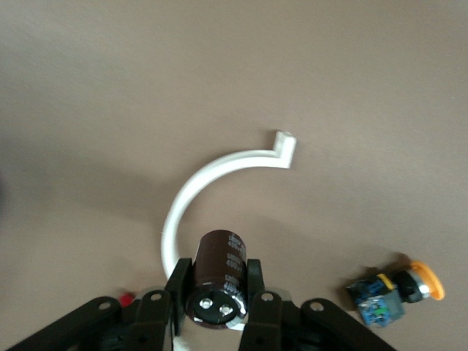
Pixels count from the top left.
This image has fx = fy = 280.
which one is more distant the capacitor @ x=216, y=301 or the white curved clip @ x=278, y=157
The white curved clip.
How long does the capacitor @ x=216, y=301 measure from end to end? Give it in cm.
5 centimetres.
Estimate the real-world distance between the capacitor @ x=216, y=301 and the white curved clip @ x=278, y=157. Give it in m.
0.13 metres.
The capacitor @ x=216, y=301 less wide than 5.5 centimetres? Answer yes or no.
Yes.
